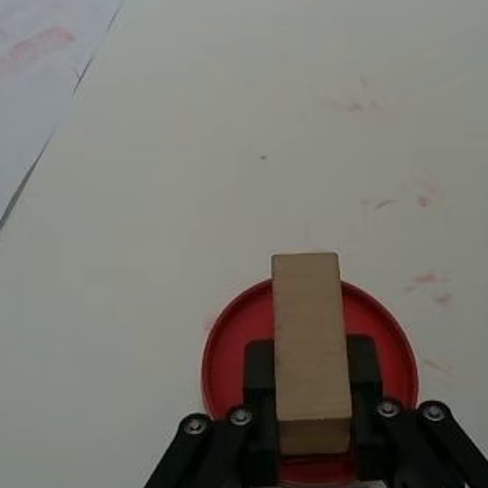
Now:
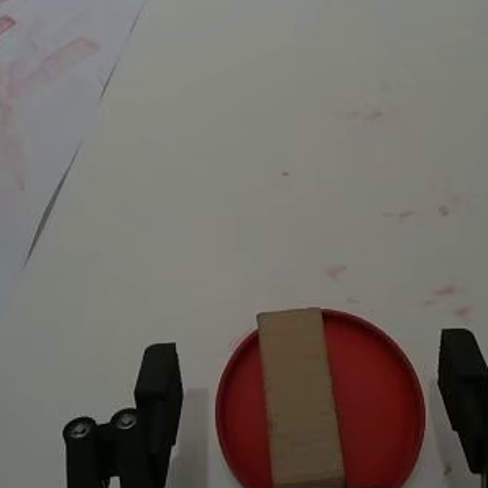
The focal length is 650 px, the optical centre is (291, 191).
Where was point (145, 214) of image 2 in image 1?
[122, 209]
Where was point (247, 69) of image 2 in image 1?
[232, 70]
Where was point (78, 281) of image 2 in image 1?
[45, 277]
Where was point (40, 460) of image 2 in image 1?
out of view
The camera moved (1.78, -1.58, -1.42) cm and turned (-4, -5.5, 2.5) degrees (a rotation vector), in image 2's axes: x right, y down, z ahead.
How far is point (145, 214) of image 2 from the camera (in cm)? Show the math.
Same point in image 1: (122, 209)
Lens distortion: small
Corrected for the turn = (122, 209) rotated by (4, 5.5, -2.5) degrees = (187, 170)
Shift in y = 170 − 214 = -44 px
Pixels from centre = 170 − 191 = -21 px
Depth = (focal length × move down − pixels from centre × move ahead) / shift = (650 × (-1.58) − (-21) × (-1.42)) / (-44) = (-1027 − 29.82) / (-44) = -1056.82 / (-44) = 24.0 cm
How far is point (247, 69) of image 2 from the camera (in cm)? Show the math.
Same point in image 1: (232, 70)
Lens distortion: small
Corrected for the turn = (232, 70) rotated by (4, 5.5, -2.5) degrees = (288, 24)
Shift in y = 24 − 69 = -45 px
Pixels from centre = 24 − 191 = -167 px
Depth = (focal length × move down − pixels from centre × move ahead) / shift = (650 × (-1.58) − (-167) × (-1.42)) / (-45) = (-1027 − 237.14) / (-45) = -1264.14 / (-45) = 28.1 cm
